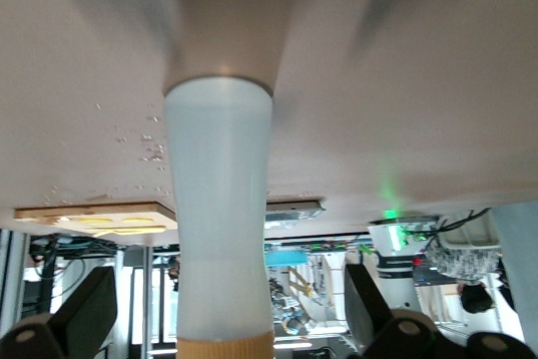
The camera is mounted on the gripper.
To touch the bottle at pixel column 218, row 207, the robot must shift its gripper 0.9 cm left, 1.2 cm up and 4.7 cm forward.
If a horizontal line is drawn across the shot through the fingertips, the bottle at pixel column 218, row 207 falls above it.
